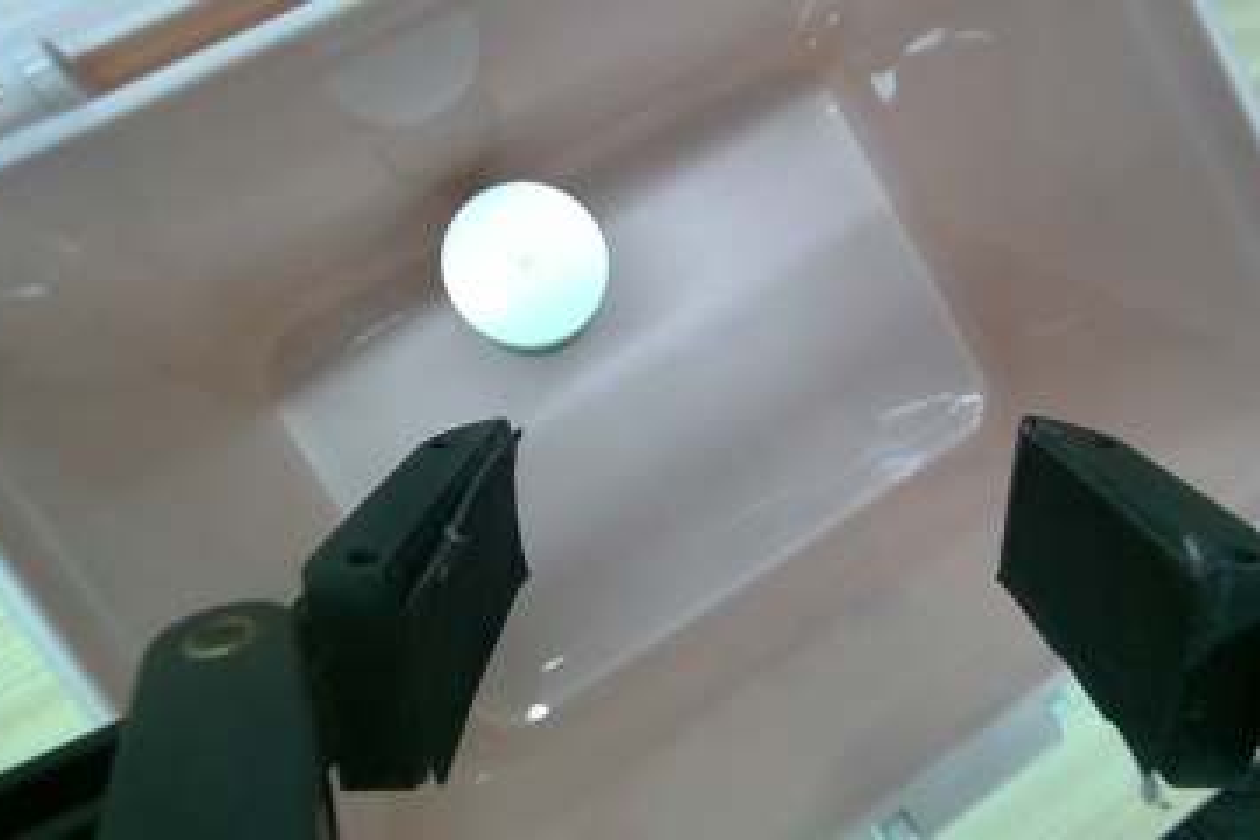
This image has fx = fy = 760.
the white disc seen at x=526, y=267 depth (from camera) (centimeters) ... 18.1
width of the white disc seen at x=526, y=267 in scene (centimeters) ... 3.9
